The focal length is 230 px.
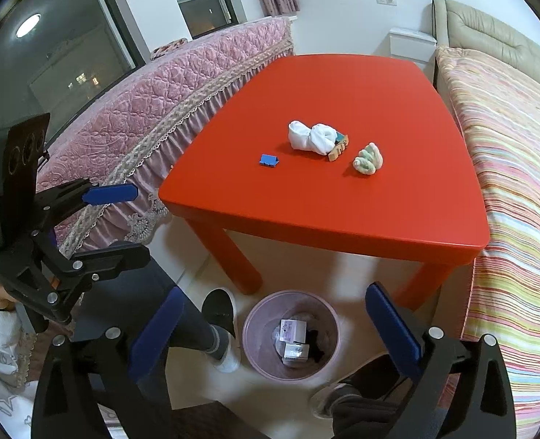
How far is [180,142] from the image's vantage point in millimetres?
510

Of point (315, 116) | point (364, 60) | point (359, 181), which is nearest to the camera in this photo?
point (359, 181)

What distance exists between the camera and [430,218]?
0.705 ft

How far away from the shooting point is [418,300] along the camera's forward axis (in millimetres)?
355

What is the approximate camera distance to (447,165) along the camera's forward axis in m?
0.249

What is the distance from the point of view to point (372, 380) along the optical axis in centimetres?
43.6

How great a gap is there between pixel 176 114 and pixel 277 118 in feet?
0.820

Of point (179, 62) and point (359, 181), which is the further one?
point (179, 62)

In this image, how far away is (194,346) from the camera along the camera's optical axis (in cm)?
42.1

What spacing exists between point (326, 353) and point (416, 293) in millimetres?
295

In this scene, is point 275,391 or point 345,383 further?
point 275,391

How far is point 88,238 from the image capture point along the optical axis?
36.3 centimetres

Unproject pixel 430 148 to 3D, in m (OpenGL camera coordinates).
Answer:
(0.253, 0.114, -0.276)

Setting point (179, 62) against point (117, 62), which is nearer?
point (179, 62)

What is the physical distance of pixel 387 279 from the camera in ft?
2.024

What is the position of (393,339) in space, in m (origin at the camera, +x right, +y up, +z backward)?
(0.052, -0.050, -0.073)

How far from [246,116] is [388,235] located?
365 millimetres

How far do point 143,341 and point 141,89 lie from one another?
1.620 ft

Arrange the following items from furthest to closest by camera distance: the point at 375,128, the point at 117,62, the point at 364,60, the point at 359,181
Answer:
the point at 117,62, the point at 364,60, the point at 375,128, the point at 359,181

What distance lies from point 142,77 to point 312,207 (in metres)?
0.496

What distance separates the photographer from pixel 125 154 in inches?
15.43

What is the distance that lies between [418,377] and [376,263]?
680mm

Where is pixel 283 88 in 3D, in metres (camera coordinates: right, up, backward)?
(0.032, 0.327, -0.493)
